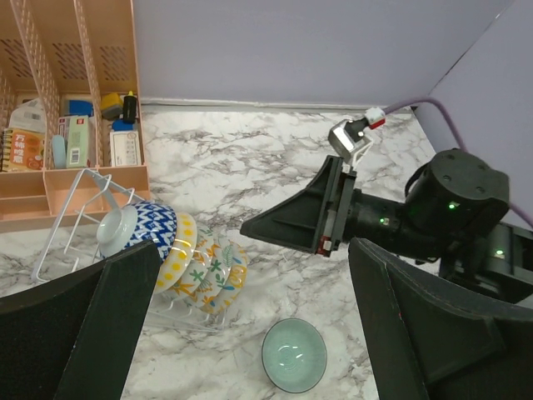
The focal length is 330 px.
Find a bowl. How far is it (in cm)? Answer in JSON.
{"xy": [145, 220], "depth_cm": 39.4}
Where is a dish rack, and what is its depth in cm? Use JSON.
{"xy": [181, 312], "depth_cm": 56.8}
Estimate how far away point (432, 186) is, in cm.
27.1
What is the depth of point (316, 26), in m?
0.72
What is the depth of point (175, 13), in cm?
62.0
